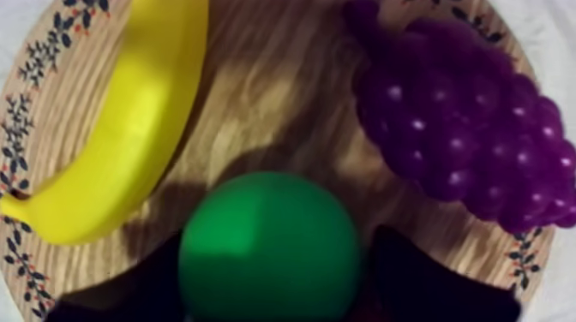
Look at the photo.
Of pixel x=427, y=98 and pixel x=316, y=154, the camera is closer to pixel x=427, y=98.
